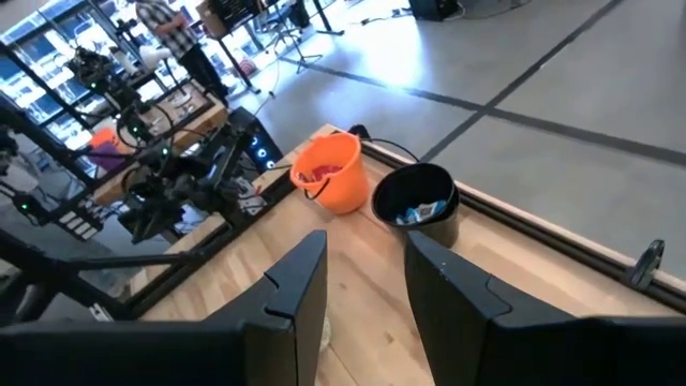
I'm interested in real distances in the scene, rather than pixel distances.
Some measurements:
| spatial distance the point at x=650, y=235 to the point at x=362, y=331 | 1.30 meters |
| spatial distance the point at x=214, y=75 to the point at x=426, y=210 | 3.99 meters |
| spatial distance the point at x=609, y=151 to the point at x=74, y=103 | 3.31 meters |
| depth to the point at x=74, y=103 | 2.48 meters |
